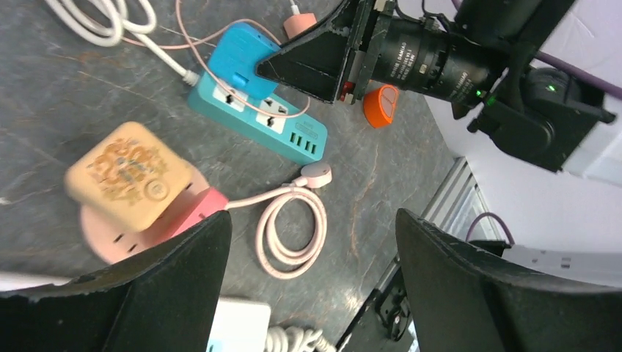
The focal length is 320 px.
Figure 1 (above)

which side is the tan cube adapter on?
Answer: left
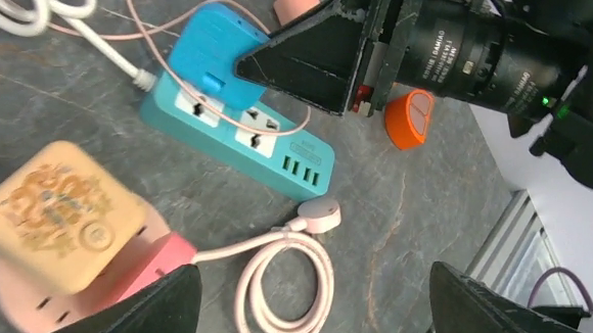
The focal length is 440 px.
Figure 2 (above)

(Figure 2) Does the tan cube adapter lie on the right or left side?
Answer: left
